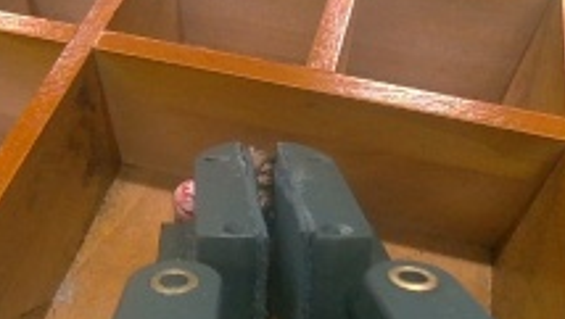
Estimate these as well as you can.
[request] How far from the camera would you say the box @ column 56, row 185 is?
[reply] It's roughly 5.7 inches from the lens.
[request] How far from the camera would you say point column 307, row 17 is?
[reply] It's roughly 8.0 inches from the lens.
[request] How far from the camera would you say point column 460, row 61 is?
[reply] It's roughly 8.0 inches from the lens.
[request] How far from the camera would you say point column 521, row 93 is?
[reply] It's roughly 7.5 inches from the lens.
